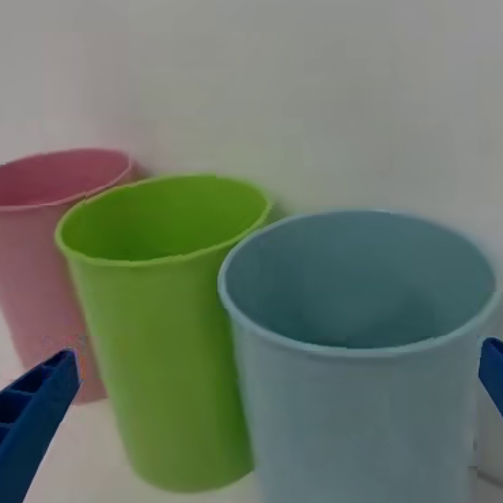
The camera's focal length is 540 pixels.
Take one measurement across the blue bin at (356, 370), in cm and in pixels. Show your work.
True size ≈ 13.7 cm
Edge pixels: (252, 435), (475, 390)
Size in pixels = √((475 - 252)² + (435 - 390)²) = 227 px
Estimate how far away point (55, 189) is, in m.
0.584
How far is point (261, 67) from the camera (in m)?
0.418
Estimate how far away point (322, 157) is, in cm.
41.5
